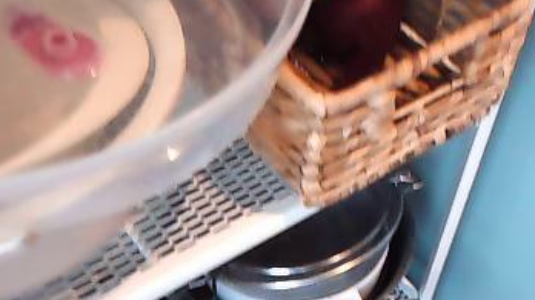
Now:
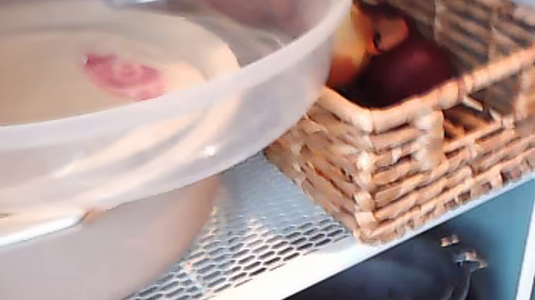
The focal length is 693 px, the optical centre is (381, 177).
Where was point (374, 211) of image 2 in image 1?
[320, 181]
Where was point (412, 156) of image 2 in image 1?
[362, 130]
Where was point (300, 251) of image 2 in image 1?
[244, 210]
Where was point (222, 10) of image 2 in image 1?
out of view
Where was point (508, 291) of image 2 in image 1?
[439, 205]
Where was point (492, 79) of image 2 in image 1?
[447, 53]
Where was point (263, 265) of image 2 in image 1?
[207, 226]
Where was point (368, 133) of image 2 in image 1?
[320, 117]
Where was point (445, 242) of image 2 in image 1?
hidden
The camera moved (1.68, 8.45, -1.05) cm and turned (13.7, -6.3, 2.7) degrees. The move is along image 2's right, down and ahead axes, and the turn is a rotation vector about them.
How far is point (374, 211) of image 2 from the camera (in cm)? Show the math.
In image 1: (320, 181)
Lens distortion: small
Corrected for the turn = (320, 181) rotated by (-13.7, 6.3, -2.7) degrees = (400, 351)
Parallax in y = 351 − 211 = 140 px
Pixels from centre = 351 − 177 = 174 px
Depth = (focal length × move down − pixels from centre × move ahead) ÷ parallax = (693 × 8.45 − 174 × (-1.05)) ÷ 140 = (5855.85 − (-182.7)) ÷ 140 = 6038.55 ÷ 140 = 43.1 cm
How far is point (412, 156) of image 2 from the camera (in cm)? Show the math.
In image 1: (362, 130)
Lens distortion: small
Corrected for the turn = (362, 130) rotated by (-13.7, 6.3, -2.7) degrees = (441, 296)
Parallax in y = 296 − 156 = 140 px
Pixels from centre = 296 − 177 = 119 px
Depth = (focal length × move down − pixels from centre × move ahead) ÷ parallax = (693 × 8.45 − 119 × (-1.05)) ÷ 140 = (5855.85 − (-124.95)) ÷ 140 = 5980.8 ÷ 140 = 42.7 cm
